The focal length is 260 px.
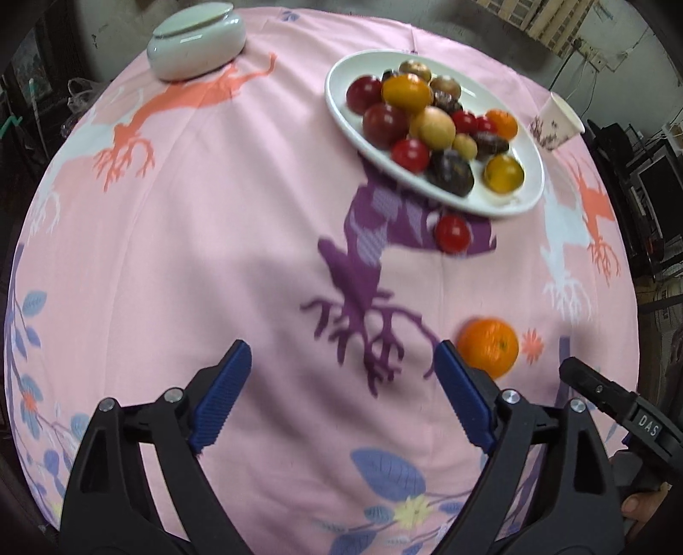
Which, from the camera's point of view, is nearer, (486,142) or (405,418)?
(405,418)

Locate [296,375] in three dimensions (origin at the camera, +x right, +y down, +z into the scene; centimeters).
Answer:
(-2.8, 6.6, 15.6)

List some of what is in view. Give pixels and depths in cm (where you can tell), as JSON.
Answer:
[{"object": "orange", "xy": [488, 347], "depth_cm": 14.8}, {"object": "paper cup", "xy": [554, 123]}, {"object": "white plate", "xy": [529, 188], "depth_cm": 21.5}, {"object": "pale green lidded bowl", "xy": [197, 39]}, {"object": "red tomato", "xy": [452, 232], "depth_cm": 18.1}]

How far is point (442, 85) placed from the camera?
0.24 m

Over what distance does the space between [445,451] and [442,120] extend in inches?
10.96

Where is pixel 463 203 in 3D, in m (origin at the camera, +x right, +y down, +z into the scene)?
(0.090, -0.049, 0.173)

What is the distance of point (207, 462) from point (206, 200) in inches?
7.61

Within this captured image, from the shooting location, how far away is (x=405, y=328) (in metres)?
0.18

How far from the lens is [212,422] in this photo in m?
0.07

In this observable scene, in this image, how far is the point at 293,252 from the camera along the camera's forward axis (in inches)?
7.04

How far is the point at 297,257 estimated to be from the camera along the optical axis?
0.18 meters

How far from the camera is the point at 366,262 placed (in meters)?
0.18

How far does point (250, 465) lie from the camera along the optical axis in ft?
0.43

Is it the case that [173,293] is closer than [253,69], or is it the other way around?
[173,293]

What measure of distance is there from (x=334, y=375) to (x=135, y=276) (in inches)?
6.45

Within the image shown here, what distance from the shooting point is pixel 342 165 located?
0.678ft

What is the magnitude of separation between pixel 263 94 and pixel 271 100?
15mm

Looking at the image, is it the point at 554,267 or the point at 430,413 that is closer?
the point at 430,413
